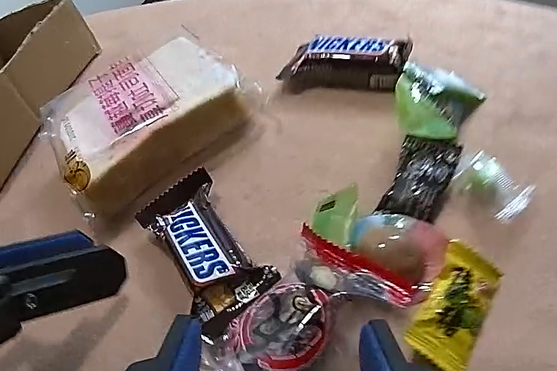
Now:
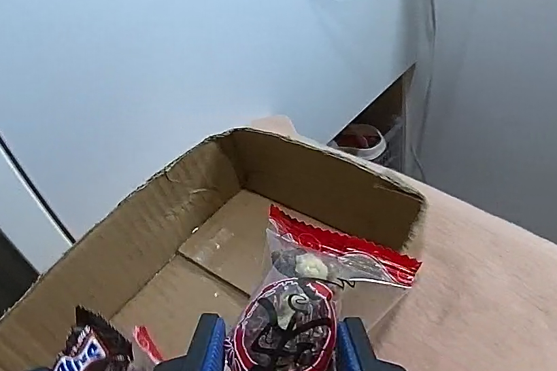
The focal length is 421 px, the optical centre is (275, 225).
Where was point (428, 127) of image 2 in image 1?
hidden
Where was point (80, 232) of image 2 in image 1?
out of view
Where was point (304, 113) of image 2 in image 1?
hidden
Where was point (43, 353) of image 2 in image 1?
out of view
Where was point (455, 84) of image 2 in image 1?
out of view
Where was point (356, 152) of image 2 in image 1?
hidden
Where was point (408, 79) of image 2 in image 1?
out of view
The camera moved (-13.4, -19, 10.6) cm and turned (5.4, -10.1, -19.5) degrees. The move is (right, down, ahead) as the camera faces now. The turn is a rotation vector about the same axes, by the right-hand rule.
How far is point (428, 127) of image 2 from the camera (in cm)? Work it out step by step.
Same point in image 1: hidden, so can't triangulate
Depth by eye: about 76.7 cm
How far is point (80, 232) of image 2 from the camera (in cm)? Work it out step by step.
Same point in image 1: out of view, so can't triangulate
Depth by eye: about 33.4 cm
